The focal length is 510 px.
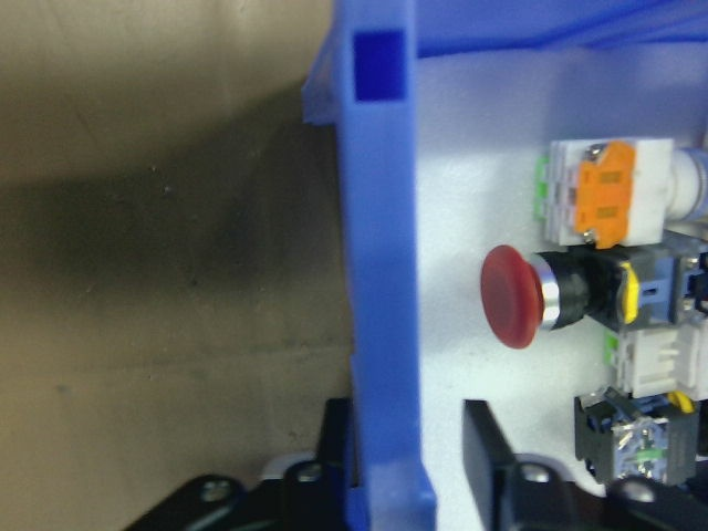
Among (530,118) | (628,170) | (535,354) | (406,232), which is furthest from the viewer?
(535,354)

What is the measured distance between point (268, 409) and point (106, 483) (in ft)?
0.266

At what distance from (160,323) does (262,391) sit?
0.177ft

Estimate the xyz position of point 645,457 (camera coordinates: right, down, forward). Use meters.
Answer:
(0.125, 0.083, 0.222)

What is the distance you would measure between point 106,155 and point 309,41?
9.1cm

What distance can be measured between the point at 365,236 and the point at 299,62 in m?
0.139

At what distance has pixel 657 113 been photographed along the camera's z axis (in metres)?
0.221

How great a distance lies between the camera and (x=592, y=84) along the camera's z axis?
21.4 cm

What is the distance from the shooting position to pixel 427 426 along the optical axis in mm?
245

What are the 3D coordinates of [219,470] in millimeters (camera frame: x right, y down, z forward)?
(-65, 96, 240)

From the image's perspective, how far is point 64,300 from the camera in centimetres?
21.1

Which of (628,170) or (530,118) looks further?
(530,118)

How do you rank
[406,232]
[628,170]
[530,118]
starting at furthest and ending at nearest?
1. [530,118]
2. [628,170]
3. [406,232]

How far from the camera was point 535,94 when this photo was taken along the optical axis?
0.696 ft

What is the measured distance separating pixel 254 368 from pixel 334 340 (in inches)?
1.50

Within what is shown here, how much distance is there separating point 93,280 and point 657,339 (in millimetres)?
237

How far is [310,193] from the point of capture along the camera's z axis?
214 millimetres

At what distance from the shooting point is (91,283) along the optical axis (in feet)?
0.693

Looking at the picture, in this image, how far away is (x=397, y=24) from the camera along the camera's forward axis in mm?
76

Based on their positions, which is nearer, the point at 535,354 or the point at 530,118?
the point at 530,118

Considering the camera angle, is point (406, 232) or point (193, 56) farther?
point (193, 56)

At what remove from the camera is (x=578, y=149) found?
192 mm

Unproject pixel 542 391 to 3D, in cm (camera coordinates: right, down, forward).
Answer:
(9.0, 6.1, 24.9)
